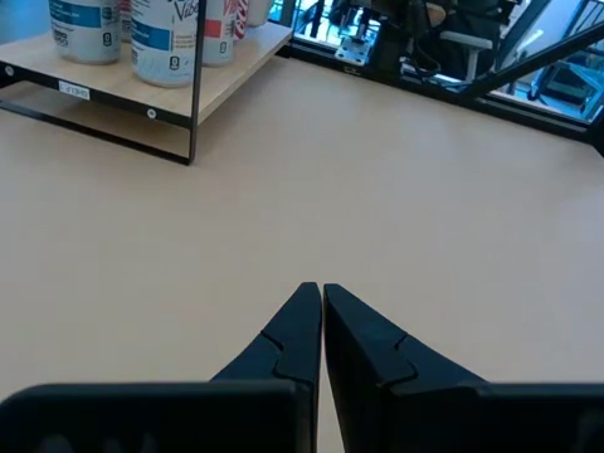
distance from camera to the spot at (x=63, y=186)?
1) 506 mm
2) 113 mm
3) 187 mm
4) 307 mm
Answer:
4) 307 mm
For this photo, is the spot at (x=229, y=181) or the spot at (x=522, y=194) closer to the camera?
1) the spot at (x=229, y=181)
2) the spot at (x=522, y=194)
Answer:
1) the spot at (x=229, y=181)
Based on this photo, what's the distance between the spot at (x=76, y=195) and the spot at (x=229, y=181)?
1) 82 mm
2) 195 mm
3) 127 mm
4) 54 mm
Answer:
3) 127 mm
